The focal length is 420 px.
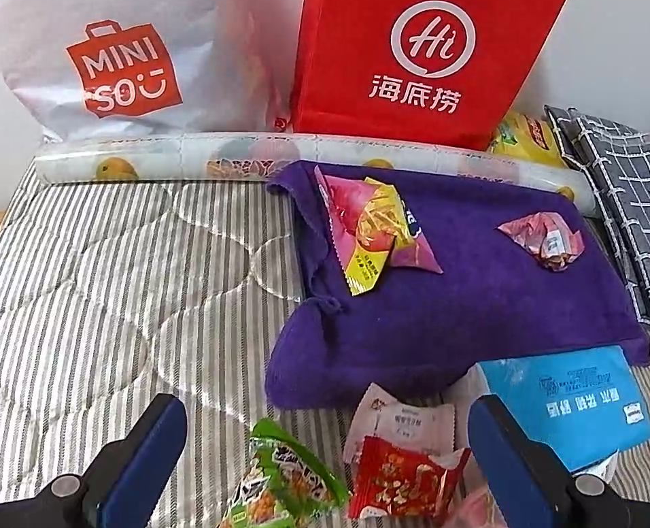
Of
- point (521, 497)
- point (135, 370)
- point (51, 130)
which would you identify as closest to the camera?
point (521, 497)

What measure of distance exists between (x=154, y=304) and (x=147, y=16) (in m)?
0.23

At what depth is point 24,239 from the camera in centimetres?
30.6

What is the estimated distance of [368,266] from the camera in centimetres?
31.2

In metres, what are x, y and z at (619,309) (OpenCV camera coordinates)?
(0.296, 0.042, 0.344)

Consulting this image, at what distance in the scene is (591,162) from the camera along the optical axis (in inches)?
17.24

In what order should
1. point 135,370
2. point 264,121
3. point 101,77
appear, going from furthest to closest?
point 264,121 → point 101,77 → point 135,370

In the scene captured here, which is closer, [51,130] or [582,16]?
[51,130]

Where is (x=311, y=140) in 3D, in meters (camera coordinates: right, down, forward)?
(-0.013, -0.113, 0.372)

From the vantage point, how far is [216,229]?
35.4 cm

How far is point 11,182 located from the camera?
51.1 centimetres

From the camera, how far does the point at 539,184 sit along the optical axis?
1.419 feet

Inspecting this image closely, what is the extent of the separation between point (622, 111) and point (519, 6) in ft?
1.31

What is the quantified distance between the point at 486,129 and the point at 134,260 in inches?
15.19

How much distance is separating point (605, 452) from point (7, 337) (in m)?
0.44

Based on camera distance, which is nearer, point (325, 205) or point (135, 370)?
point (135, 370)

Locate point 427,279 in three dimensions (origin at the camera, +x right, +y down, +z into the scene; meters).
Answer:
(0.088, 0.013, 0.352)

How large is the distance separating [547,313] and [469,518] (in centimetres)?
22.5

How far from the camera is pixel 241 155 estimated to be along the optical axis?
360 mm

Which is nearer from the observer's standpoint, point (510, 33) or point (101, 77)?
point (101, 77)

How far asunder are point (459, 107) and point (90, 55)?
14.31 inches

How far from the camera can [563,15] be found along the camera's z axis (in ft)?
1.38

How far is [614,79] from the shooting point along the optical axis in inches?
19.64
